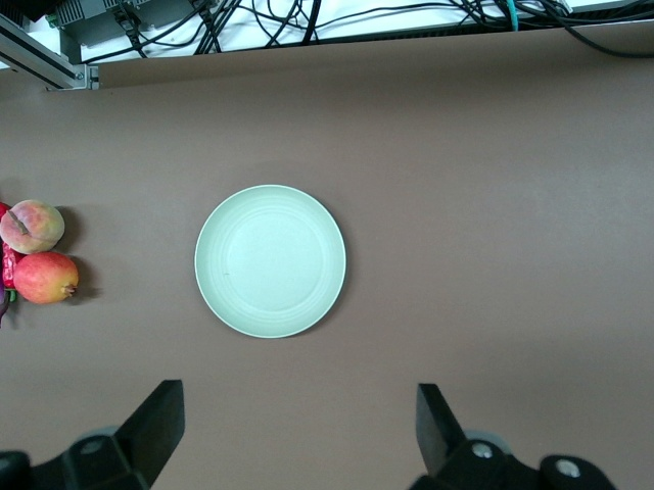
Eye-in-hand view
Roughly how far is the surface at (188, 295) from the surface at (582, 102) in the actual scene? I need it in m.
Just about 0.660 m.

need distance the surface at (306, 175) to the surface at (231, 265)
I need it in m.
Straight line: 0.180 m.

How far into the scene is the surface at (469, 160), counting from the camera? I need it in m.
That's 0.587 m.

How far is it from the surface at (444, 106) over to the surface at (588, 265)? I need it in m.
roughly 0.314 m

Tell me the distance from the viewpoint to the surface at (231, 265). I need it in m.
Close to 0.607 m.

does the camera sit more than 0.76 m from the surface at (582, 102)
No.

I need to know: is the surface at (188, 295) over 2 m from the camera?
No.

